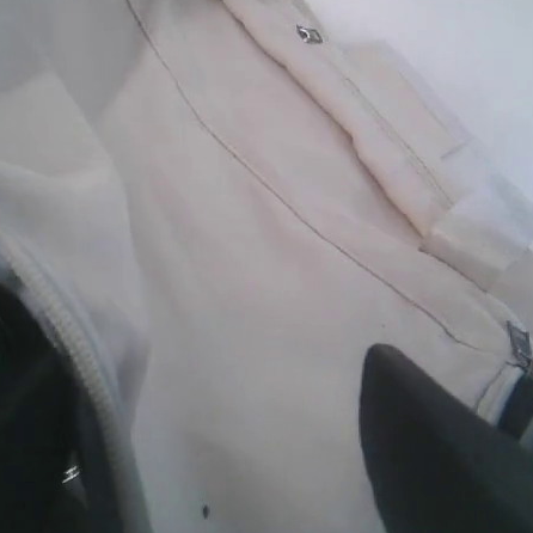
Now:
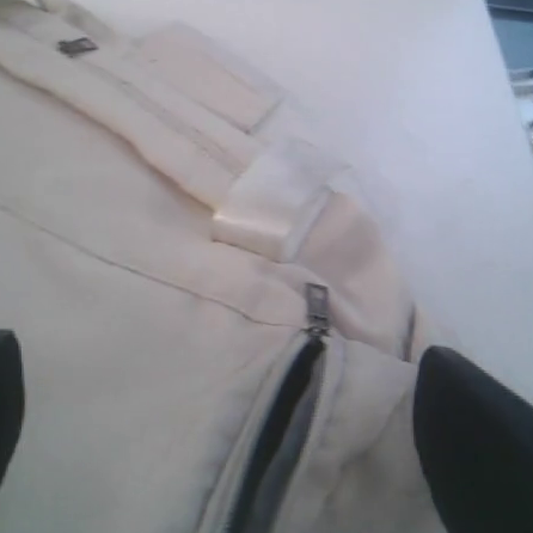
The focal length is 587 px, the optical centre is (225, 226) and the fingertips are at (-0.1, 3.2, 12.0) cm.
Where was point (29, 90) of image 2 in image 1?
[267, 59]
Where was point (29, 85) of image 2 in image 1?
[268, 55]
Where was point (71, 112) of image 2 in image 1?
[300, 91]
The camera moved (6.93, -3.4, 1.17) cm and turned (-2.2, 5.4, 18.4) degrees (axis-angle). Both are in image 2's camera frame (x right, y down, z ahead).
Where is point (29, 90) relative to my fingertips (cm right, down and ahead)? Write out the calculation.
Match in image 1: (267, 59)
Lens distortion: small
Corrected for the turn = (267, 59) rotated by (2.2, -5.4, -18.4) degrees = (153, 38)
Shift in x = 153 - 29 = 124 px
Pixels from centre = 153 - 225 = -72 px
Depth = (focal length * move right - pixels from centre * move ahead) / shift = (587 * 6.93 - (-72) * 1.17) / 124 = (4067.91 - (-84.24)) / 124 = 4152.15 / 124 = 33.5 cm
Right of the camera = (x - centre x) * depth / focal length = (29 - 225) * 33.5 / 587 = -11.2 cm
Down from the camera = (y - centre y) * depth / focal length = (90 - 226) * 33.5 / 587 = -7.8 cm
Offset = (right, down, depth) - fingertips = (-11.2, -7.8, 33.5) - (-0.1, 3.2, 12.0) = (-11.1, -11.0, 21.5) cm
Would closing now pinch that exact spot? no
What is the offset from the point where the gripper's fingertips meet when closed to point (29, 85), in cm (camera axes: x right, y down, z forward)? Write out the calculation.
Match in image 1: (268, 55)
Lens distortion: small
Corrected for the turn = (268, 55) rotated by (2.2, -5.4, -18.4) degrees = (153, 34)
Shift in x = 153 - 29 = 124 px
Pixels from centre = 153 - 225 = -72 px
Depth = (focal length * move right - pixels from centre * move ahead) / shift = (587 * 6.93 - (-72) * 1.17) / 124 = (4067.91 - (-84.24)) / 124 = 4152.15 / 124 = 33.5 cm
Right of the camera = (x - centre x) * depth / focal length = (29 - 225) * 33.5 / 587 = -11.2 cm
Down from the camera = (y - centre y) * depth / focal length = (85 - 226) * 33.5 / 587 = -8.0 cm
Offset = (right, down, depth) - fingertips = (-11.2, -8.0, 33.5) - (-0.1, 3.2, 12.0) = (-11.1, -11.2, 21.5) cm
Would closing now pinch that exact spot? no
